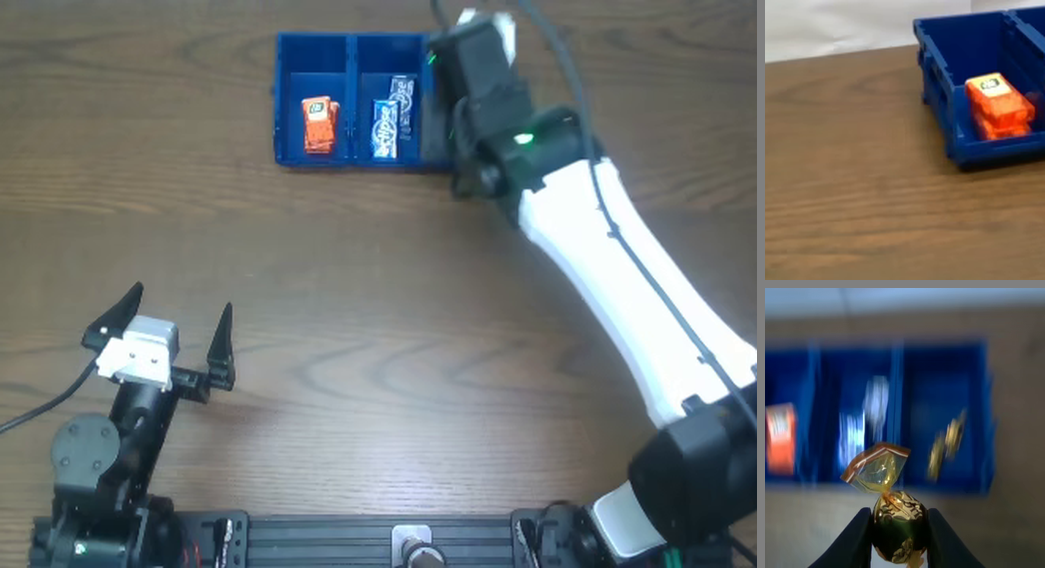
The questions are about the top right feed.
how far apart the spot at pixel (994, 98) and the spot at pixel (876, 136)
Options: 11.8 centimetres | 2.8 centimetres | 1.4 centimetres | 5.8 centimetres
11.8 centimetres
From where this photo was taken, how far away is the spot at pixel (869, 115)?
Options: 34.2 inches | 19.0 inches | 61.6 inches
19.0 inches
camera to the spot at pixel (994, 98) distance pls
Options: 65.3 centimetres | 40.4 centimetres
40.4 centimetres
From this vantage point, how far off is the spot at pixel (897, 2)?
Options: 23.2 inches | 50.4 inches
23.2 inches
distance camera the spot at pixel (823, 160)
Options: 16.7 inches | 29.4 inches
16.7 inches
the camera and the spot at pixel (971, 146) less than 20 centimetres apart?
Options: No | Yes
No
